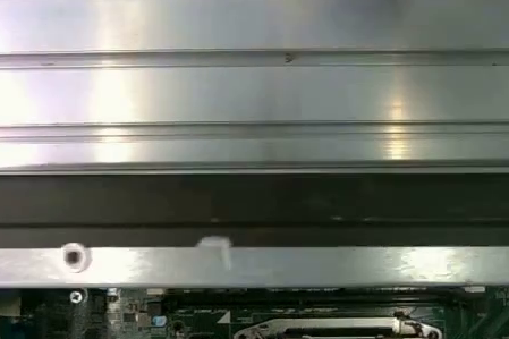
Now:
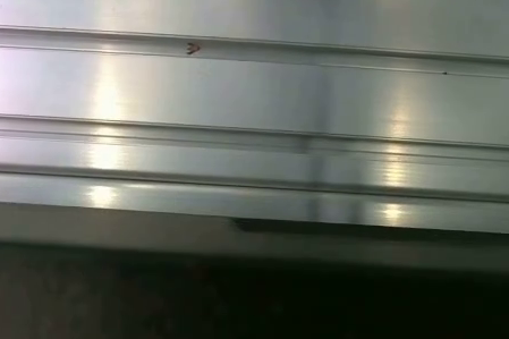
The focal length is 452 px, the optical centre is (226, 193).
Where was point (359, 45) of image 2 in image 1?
[425, 47]
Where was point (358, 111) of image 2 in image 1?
[426, 100]
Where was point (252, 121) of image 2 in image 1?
[340, 114]
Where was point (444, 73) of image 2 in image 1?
[493, 64]
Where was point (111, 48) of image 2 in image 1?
[224, 61]
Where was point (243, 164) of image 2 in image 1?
[335, 150]
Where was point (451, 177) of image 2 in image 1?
[503, 149]
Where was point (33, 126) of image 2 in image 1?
[163, 129]
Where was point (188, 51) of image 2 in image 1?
[286, 60]
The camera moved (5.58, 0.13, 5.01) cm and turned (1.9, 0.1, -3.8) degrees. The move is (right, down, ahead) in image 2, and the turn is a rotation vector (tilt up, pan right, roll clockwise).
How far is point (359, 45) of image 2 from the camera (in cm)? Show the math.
Same point in image 1: (425, 47)
Lens distortion: small
Corrected for the turn = (425, 47) rotated by (-1.9, -0.1, 3.8) degrees = (431, 77)
Parallax in x = 431 − 359 = 72 px
Pixels from centre = 431 − 226 = 205 px
Depth = (focal length × move right − pixels from centre × move ahead) / parallax = (452 × 5.58 − 205 × 5.01) / 72 = (2522.16 − 1027.05) / 72 = 1495.11 / 72 = 20.8 cm
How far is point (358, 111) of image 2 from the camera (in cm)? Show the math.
Same point in image 1: (426, 100)
Lens distortion: small
Corrected for the turn = (426, 100) rotated by (-1.9, -0.1, 3.8) degrees = (429, 129)
Parallax in x = 429 − 358 = 71 px
Pixels from centre = 429 − 226 = 203 px
Depth = (focal length × move right − pixels from centre × move ahead) / parallax = (452 × 5.58 − 203 × 5.01) / 71 = (2522.16 − 1017.03) / 71 = 1505.13 / 71 = 21.2 cm
